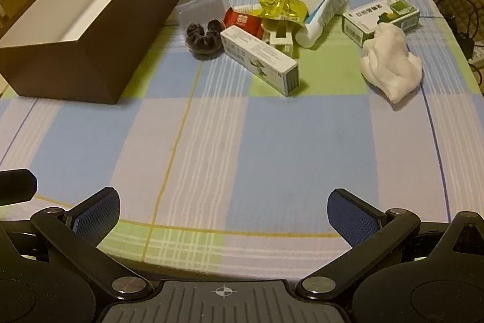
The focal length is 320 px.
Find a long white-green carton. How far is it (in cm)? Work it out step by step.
Pixel: (261, 59)
Edges: (251, 72), (270, 45)
Span in the image = sqrt((270 - 251)**2 + (72 - 45)**2) = 33 px
Physical span ~ 4.3 cm
Distance from the camera = focal length * physical span / span in the image = 320 * 4.3 / 33 = 41.7 cm
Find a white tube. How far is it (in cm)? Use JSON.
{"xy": [324, 13], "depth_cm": 43.6}
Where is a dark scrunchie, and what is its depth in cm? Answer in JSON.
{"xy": [203, 37], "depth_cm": 44.7}
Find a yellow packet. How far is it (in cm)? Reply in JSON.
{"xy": [278, 2], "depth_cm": 44.1}
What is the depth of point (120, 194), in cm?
33.8
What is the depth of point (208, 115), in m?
0.39
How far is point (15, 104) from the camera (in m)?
0.49
